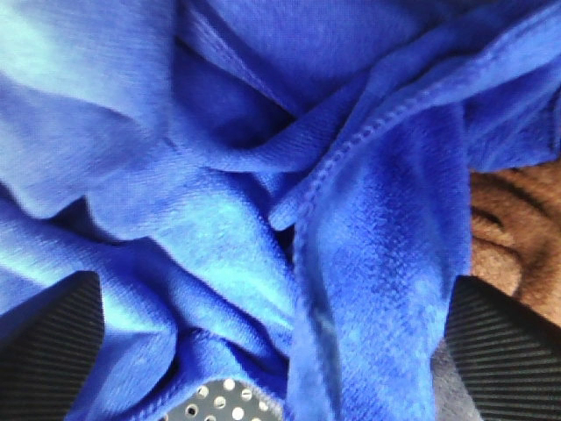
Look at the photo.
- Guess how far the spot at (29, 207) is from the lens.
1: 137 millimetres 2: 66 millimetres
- 1
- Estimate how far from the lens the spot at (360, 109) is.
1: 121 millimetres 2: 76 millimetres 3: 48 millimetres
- 1
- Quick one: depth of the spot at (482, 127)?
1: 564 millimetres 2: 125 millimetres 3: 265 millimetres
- 2
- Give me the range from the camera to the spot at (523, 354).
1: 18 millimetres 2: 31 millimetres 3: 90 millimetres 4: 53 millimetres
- 3
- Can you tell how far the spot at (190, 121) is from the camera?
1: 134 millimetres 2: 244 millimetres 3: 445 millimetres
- 1
